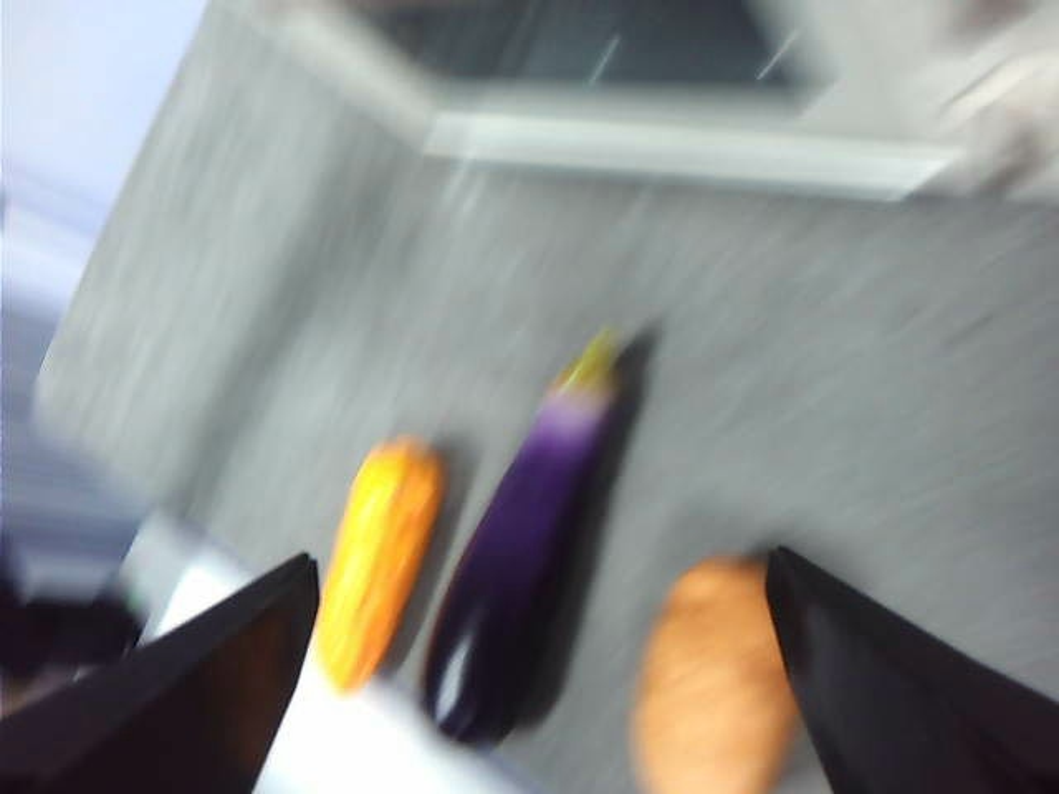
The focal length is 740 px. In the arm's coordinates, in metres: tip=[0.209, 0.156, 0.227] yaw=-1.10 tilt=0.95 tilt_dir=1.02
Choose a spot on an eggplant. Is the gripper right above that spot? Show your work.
Eggplant: at (495, 612)
Spot straight below the gripper: (868, 651)
Error right in the image ~ -0.138 m
Error up in the image ~ 0.018 m
Image right, in the arm's axes = (cos(yaw), sin(yaw)) = (cos(-1.10), sin(-1.10)) = (0.454, -0.891)
Image up, in the arm's axes = (-sin(yaw), cos(yaw)) = (0.891, 0.454)
Move = error right * image right + error up * image up = -0.138 * (0.454, -0.891) + 0.018 * (0.891, 0.454) = (-0.047, 0.131) m
Goal = tip + move = (0.209, 0.156) + (-0.047, 0.131) = (0.162, 0.287) m
Length of the move = sqrt((-0.047)**2 + 0.131**2) = 0.139 m
Lined up (within 0.02 m)? 0.139 >= 0.02, so no
